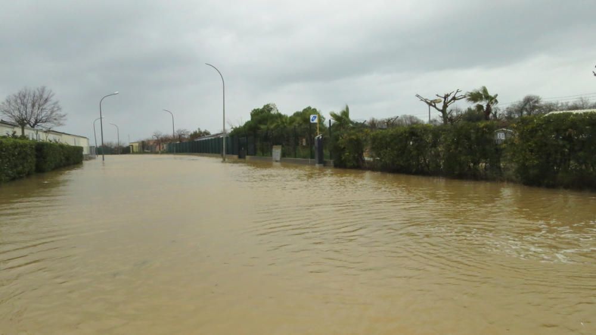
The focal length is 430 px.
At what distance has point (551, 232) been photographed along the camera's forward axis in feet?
18.5

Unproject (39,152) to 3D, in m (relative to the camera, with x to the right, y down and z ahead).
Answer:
(-12.76, -0.77, 21.16)

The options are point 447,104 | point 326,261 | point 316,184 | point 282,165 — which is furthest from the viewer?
point 447,104

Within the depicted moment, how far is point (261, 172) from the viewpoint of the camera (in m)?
19.2

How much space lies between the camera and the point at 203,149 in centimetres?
6134

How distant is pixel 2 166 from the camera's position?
14656 mm

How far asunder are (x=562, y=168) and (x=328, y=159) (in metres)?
14.2

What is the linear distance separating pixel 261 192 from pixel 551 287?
797 centimetres

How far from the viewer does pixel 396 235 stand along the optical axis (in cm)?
566

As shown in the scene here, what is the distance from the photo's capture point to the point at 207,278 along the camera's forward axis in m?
4.07

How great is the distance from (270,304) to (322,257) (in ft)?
4.43

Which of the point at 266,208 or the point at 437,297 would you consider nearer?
the point at 437,297

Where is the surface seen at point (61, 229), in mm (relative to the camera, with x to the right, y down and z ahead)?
(-3561, 941, 6438)

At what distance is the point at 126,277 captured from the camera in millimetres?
4117

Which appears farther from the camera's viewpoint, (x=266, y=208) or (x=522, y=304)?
(x=266, y=208)

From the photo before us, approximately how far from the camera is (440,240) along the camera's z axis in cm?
538

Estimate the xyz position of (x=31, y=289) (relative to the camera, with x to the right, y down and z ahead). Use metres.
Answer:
(-2.40, 1.10, 3.87)

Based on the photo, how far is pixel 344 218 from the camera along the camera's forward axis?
23.1 feet

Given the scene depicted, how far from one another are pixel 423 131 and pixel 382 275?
486 inches

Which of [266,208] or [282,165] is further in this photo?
[282,165]

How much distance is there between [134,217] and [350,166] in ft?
47.5

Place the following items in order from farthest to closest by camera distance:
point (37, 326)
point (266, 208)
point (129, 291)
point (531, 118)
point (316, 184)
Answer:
1. point (316, 184)
2. point (531, 118)
3. point (266, 208)
4. point (129, 291)
5. point (37, 326)

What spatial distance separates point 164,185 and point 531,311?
37.8 ft
